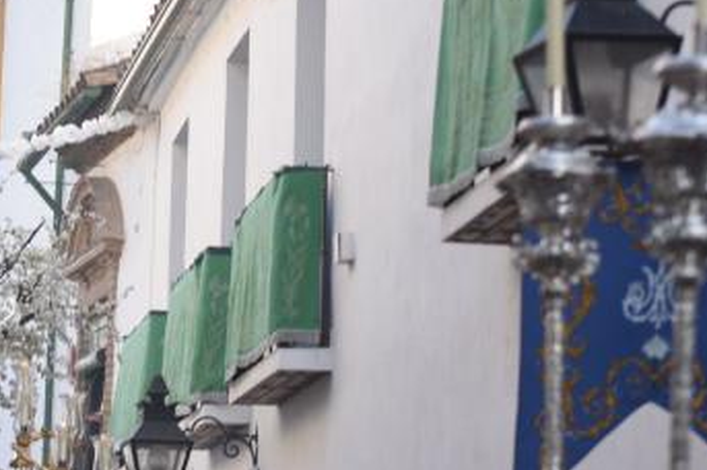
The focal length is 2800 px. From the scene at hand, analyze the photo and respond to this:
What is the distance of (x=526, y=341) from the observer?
9055mm

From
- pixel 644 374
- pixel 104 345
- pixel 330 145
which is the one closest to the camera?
pixel 644 374

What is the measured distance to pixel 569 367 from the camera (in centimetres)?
816

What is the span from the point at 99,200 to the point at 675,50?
15498 millimetres

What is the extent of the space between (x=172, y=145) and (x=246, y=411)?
383 cm

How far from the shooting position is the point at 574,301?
820 cm

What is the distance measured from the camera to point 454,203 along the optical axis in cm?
1032

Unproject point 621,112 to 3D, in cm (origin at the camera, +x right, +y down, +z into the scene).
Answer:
(71, -32, 741)

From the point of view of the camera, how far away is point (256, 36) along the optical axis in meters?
17.2

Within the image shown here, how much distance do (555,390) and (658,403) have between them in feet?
10.1

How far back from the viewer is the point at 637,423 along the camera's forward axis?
9466 millimetres

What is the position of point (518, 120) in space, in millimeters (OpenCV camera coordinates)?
(557, -386, 9475)

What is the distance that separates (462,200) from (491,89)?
467mm

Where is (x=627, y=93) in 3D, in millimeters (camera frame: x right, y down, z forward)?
(736, -379, 7533)

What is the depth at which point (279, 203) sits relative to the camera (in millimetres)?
14482

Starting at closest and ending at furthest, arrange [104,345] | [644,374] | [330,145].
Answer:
[644,374], [330,145], [104,345]

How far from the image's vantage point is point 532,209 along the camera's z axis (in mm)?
5281

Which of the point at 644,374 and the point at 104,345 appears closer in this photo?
the point at 644,374

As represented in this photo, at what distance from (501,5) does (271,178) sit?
19.2 feet

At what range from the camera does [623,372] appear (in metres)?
8.18

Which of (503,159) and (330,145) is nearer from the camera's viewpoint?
(503,159)

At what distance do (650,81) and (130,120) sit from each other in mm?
13324
